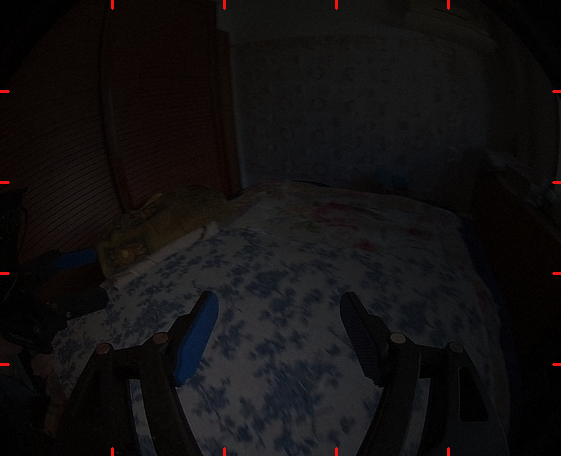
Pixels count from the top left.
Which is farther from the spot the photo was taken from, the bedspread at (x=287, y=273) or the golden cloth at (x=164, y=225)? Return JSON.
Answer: {"value": "golden cloth"}
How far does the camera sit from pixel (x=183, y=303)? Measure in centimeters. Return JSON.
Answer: {"value_cm": 25.8}
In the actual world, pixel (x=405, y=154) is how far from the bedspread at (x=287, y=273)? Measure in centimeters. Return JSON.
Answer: {"value_cm": 178.4}
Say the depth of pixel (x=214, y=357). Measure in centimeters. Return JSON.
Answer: {"value_cm": 19.6}
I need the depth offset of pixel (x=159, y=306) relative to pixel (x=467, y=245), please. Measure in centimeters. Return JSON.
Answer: {"value_cm": -49.6}
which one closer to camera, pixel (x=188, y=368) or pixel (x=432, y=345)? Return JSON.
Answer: {"value": "pixel (x=188, y=368)"}
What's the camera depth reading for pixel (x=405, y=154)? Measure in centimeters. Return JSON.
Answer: {"value_cm": 152.9}
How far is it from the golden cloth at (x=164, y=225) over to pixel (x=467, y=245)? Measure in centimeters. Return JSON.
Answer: {"value_cm": 117.0}
